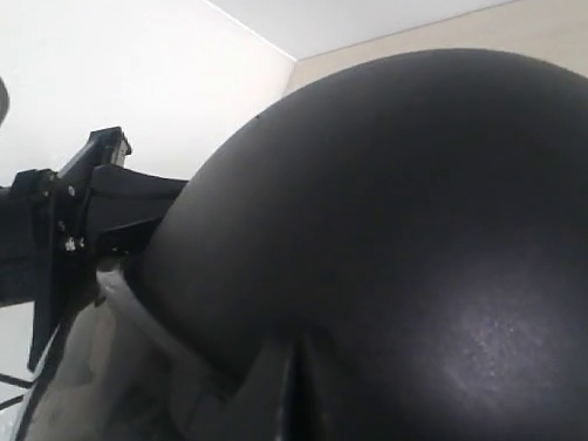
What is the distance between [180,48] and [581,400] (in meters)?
0.813

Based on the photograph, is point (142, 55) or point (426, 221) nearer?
point (426, 221)

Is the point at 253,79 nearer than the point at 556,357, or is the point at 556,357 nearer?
the point at 556,357

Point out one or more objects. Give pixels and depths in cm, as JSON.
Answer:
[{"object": "glossy dome", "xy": [441, 232], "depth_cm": 10.5}]

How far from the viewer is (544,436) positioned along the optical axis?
9.2 centimetres

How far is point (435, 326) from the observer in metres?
0.099

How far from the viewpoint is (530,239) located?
103mm

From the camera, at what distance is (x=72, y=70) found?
751 millimetres

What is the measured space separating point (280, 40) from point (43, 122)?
1.264 ft

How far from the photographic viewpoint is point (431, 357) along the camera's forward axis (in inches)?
3.83

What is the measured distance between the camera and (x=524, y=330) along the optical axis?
3.80 inches

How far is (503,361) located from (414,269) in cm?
2.1

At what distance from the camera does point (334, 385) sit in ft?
0.281

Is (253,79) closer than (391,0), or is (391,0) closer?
(391,0)

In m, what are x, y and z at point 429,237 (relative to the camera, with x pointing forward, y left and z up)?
(0.105, -0.025, -0.003)

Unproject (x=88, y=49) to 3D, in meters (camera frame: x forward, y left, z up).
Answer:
(0.759, 0.268, 0.222)

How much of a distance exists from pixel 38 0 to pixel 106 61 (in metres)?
0.103

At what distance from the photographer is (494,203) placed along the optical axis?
10.6cm
